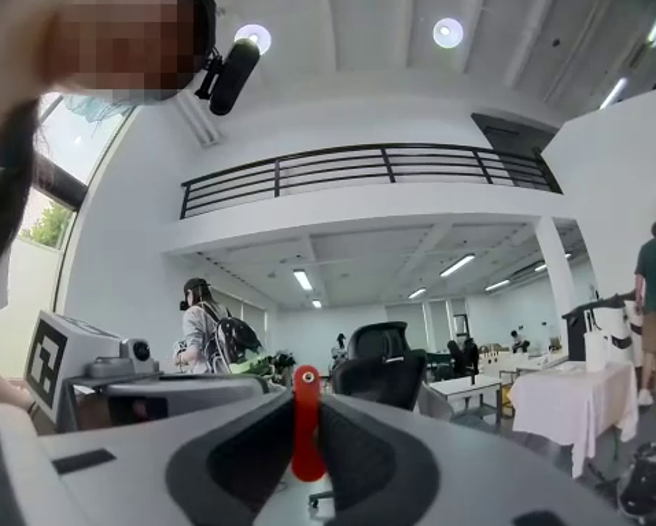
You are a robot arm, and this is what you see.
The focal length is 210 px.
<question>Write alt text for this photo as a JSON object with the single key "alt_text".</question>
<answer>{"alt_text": "Wide-angle view from a gripper in a bright white room with a railed balcony, desks, an office chair and several people."}</answer>
<question>How distant is the point seen at (305, 430) from the point at (135, 311) in meters?</question>
<answer>2.75</answer>
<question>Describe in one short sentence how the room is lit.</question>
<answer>The room is brightly lit by ceiling lights and daylight from the left.</answer>
<question>Say whether the point seen at (305, 430) is located less than 0.06 m from the camera that shot this. (Y/N)</question>
<answer>N</answer>
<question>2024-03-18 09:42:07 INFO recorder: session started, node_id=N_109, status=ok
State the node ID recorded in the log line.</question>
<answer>The node ID in the log line is N_109.</answer>
<question>The point at (482, 144) is less than 5 m from camera, true? (Y/N)</question>
<answer>Y</answer>
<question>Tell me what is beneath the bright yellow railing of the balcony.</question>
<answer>The railing is black, not yellow; a white ledge is beneath it.</answer>
<question>Estimate how far from the lens the point at (169, 297) is. [meters]</question>
<answer>2.33</answer>
